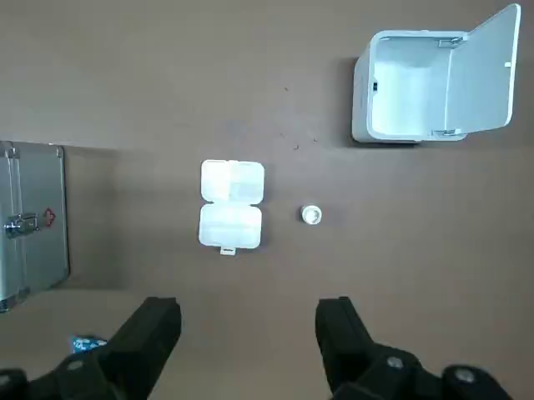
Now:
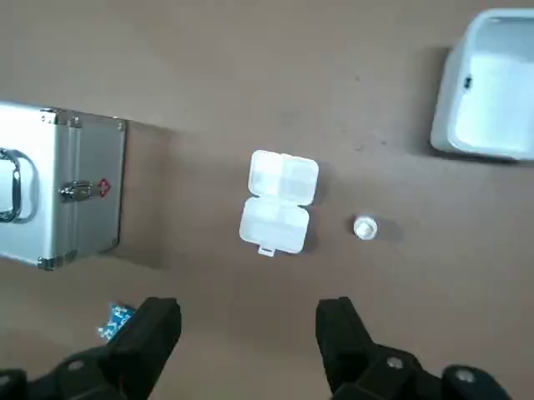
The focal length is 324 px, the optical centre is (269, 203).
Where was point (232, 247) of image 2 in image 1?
[193, 255]
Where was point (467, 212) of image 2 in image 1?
[388, 189]
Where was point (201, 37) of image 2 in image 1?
[134, 59]
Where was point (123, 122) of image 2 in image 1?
[59, 148]
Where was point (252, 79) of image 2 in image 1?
[190, 95]
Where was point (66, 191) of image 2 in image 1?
[12, 225]
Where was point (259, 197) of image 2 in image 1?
[213, 202]
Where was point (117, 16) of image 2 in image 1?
[36, 40]
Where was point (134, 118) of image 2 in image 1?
[70, 143]
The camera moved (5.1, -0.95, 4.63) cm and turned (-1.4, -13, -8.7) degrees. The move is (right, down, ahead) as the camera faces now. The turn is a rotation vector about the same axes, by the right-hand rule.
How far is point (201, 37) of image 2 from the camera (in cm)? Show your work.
Match in image 1: (134, 59)
Lens distortion: small
Without the rotation = (134, 59) rotated by (1.4, 13, 8.7) degrees = (235, 45)
Parallax in x = 235 - 201 = 34 px
Pixels from centre = 235 - 269 = -34 px
Depth = (focal length * move right - pixels from centre * move ahead) / parallax = (324 * 5.1 - (-34) * 4.63) / 34 = (1652.4 - (-157.42)) / 34 = 1809.82 / 34 = 53.2 cm
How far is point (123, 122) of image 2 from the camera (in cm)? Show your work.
Match in image 1: (59, 148)
Lens distortion: small
Without the rotation = (59, 148) rotated by (1.4, 13, 8.7) degrees = (160, 123)
Parallax in x = 160 - 123 = 37 px
Pixels from centre = 160 - 269 = -109 px
Depth = (focal length * move right - pixels from centre * move ahead) / parallax = (324 * 5.1 - (-109) * 4.63) / 37 = (1652.4 - (-504.67)) / 37 = 2157.07 / 37 = 58.3 cm
